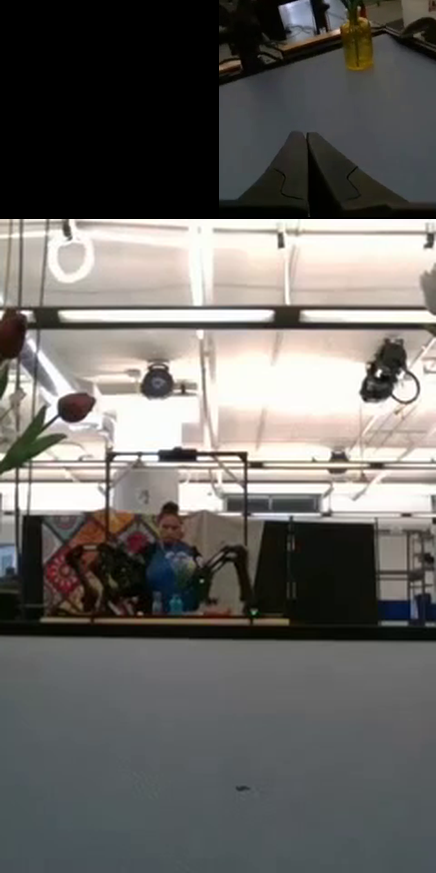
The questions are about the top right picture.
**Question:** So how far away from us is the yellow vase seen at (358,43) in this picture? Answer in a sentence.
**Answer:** The range from the camera to the yellow vase seen at (358,43) is 58.8 centimetres.

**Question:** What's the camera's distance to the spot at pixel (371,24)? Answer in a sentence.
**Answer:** Relative to the camera, the spot at pixel (371,24) sits at a depth of 80.5 centimetres.

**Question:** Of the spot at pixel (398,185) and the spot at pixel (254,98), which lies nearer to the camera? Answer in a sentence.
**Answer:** The nearer to the camera, of the spot at pixel (398,185) and the spot at pixel (254,98), is the spot at pixel (398,185).

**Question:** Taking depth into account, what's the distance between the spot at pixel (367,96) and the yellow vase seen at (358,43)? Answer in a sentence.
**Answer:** The distance from the spot at pixel (367,96) to the yellow vase seen at (358,43) is 13.6 centimetres.

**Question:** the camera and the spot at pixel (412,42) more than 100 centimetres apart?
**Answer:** no

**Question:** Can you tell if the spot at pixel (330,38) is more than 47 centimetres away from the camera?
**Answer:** yes

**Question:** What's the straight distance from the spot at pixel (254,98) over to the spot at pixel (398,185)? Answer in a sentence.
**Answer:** In the real scene, the spot at pixel (254,98) and the spot at pixel (398,185) are separated by 36.3 centimetres, point to point.

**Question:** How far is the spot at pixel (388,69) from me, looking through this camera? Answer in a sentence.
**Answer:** The distance from the camera to the spot at pixel (388,69) is 59.6 centimetres.

